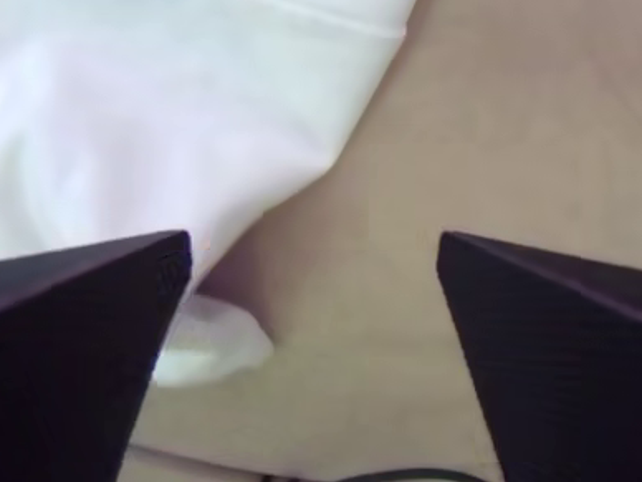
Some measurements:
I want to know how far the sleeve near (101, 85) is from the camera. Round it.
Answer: 6 inches
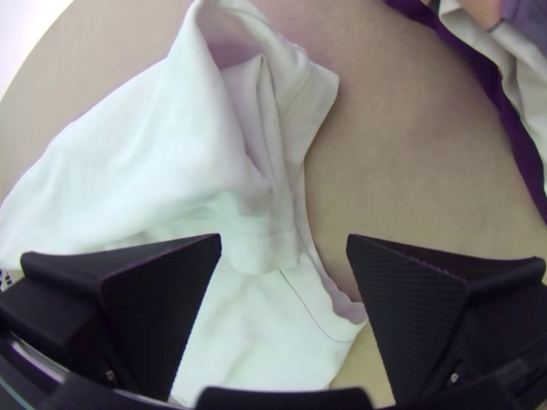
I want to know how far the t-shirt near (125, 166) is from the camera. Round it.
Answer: 6 inches
